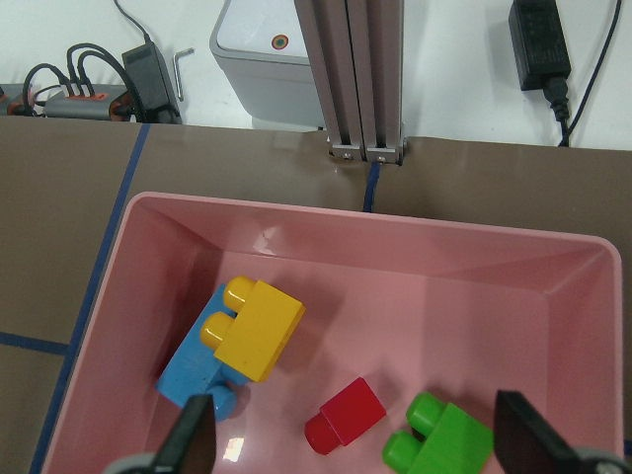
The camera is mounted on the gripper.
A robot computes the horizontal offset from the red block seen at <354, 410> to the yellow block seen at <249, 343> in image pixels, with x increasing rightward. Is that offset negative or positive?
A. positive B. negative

B

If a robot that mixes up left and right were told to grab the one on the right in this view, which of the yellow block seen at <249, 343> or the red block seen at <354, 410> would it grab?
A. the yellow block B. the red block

A

